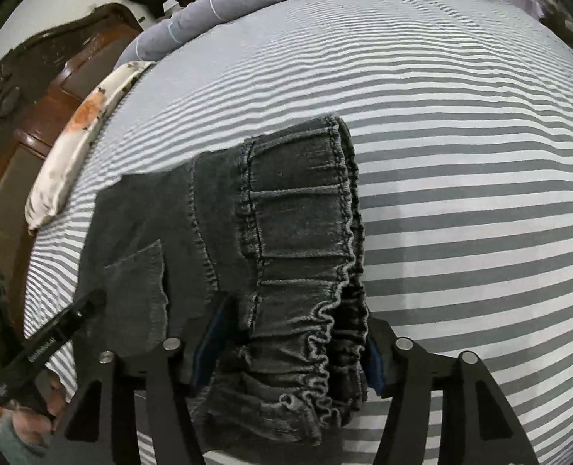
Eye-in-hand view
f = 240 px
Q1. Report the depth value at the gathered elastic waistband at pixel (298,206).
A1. Maybe 9.6 centimeters.

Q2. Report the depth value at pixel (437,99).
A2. Maybe 14.6 centimeters.

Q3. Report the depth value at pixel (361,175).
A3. Maybe 14.5 centimeters.

